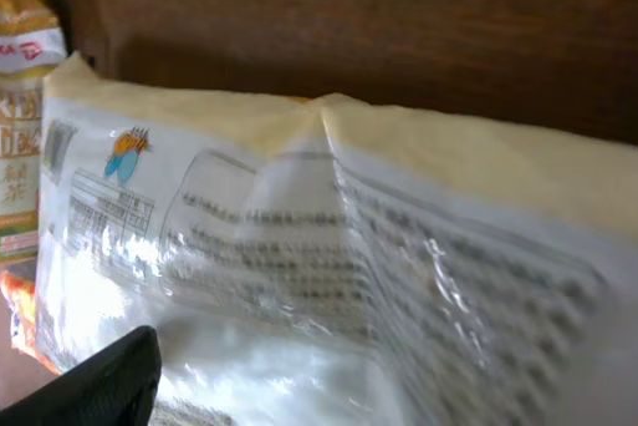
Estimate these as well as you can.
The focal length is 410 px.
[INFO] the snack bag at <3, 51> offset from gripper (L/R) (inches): left: 5.5
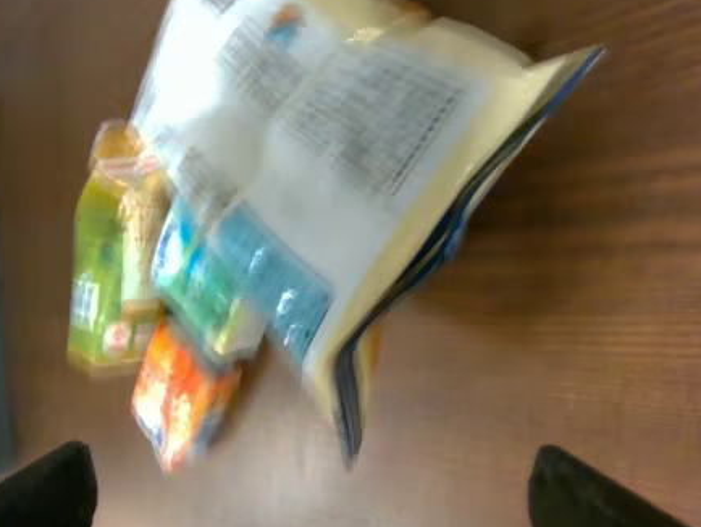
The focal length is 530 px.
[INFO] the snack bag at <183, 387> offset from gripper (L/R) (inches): left: 2.7
